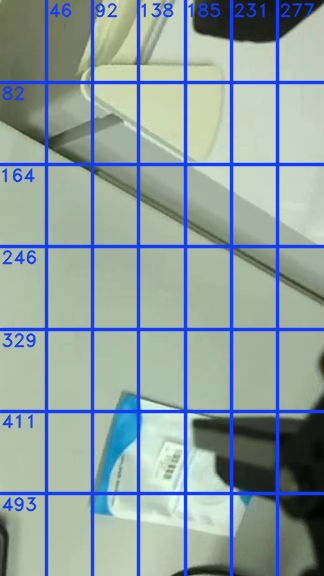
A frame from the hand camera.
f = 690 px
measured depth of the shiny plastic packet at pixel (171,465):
77.5 centimeters.
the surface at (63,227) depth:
70.4 centimeters.
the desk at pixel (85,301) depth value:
72.0 centimeters.
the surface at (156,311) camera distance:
75.5 centimeters.
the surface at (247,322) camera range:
80.5 centimeters.
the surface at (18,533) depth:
70.8 centimeters.
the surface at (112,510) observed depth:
75.0 centimeters.
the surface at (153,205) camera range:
76.4 centimeters.
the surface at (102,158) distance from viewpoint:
70.3 centimeters.
